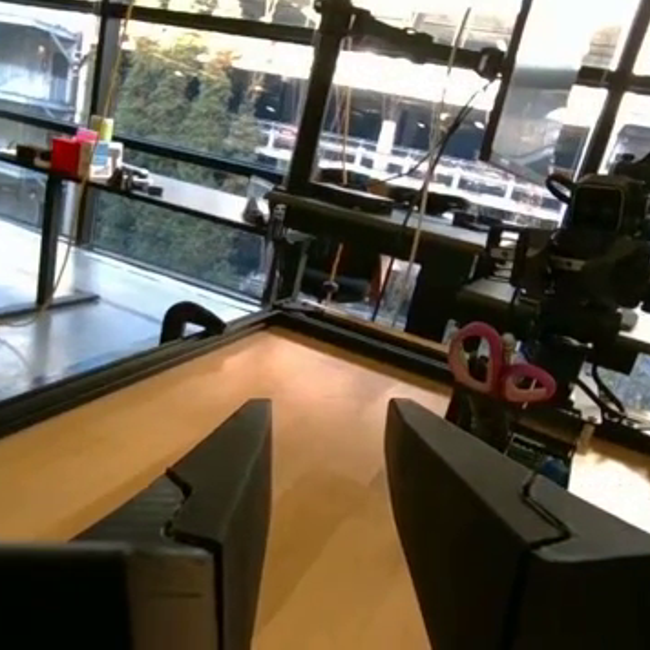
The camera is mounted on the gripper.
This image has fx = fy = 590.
Which way is the scissors at (510, 373), left or right of the gripper jaws?
Right.
How far is the scissors at (510, 373) beyond where the jaws currently end, along the gripper axis? Report lengths in m.
Around 0.289 m.
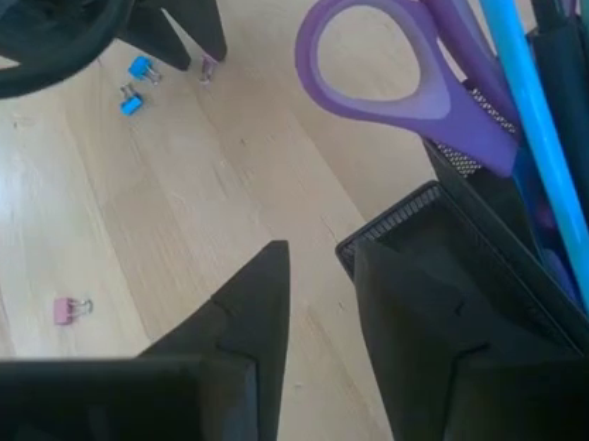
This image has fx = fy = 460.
Which way is the small pink clip at (71, 308), left or right of the gripper jaws?
Left.
How far is the small pink clip at (71, 308) beyond where the jaws currently end, along the gripper axis? Report lengths in m.
Around 0.142 m.
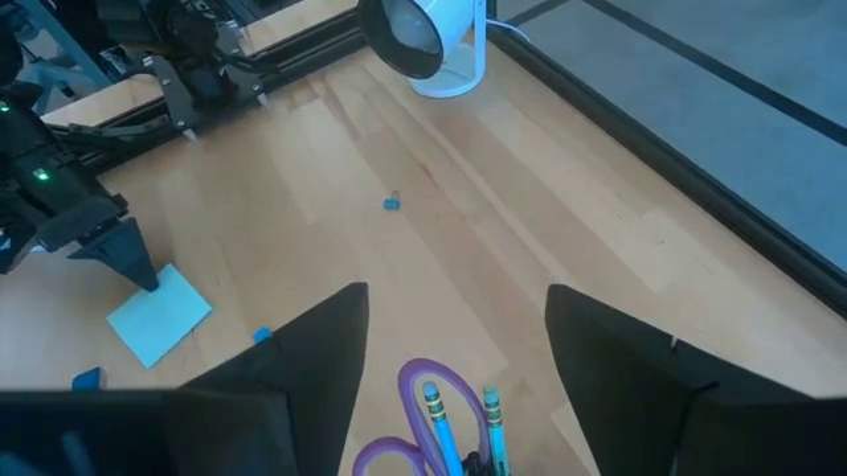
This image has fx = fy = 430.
How far is the pencil at (430, 390) beyond where the jaws currently end, along the gripper axis? Report lengths in m.
Around 0.074 m.
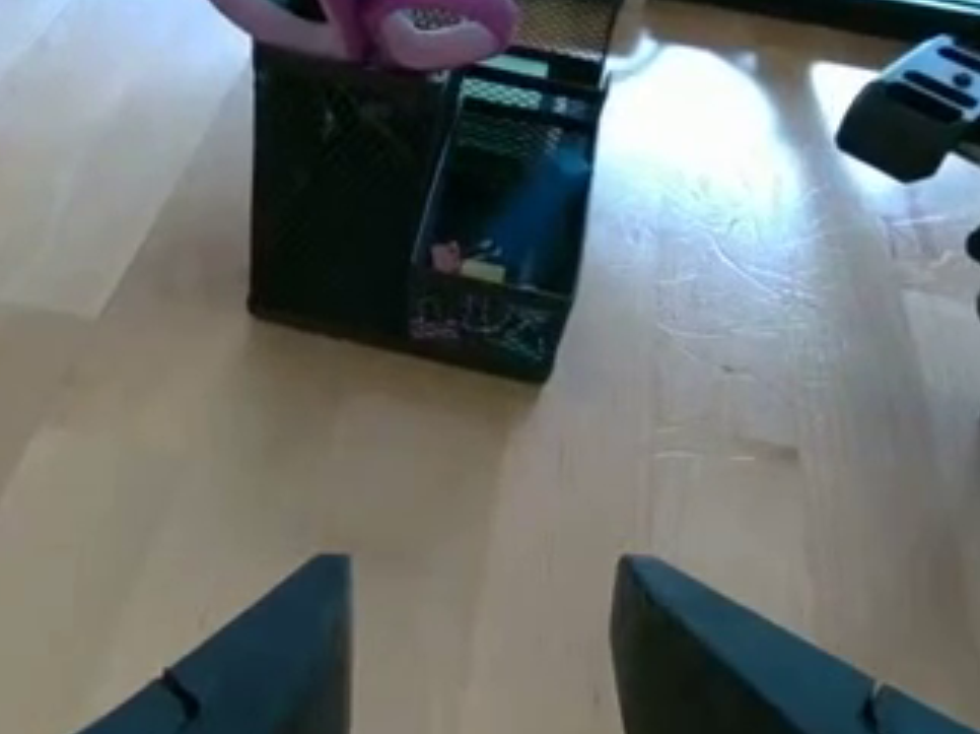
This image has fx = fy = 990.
How far is the organizer at (421, 169) beyond where the jaws currently end, along the gripper axis? Report lengths in m.
Around 0.196 m.
